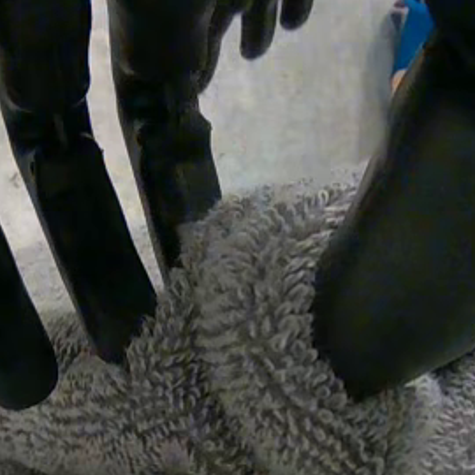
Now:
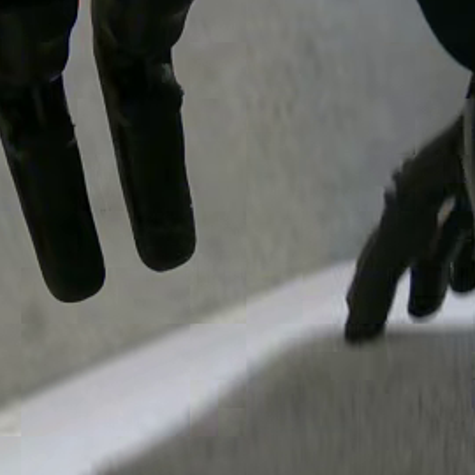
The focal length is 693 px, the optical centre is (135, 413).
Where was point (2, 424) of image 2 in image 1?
out of view
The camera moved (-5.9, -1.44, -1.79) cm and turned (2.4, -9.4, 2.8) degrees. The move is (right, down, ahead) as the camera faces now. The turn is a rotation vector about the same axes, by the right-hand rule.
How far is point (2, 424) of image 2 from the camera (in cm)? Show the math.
Same point in image 1: out of view, so can't triangulate
Depth ≈ 63.1 cm
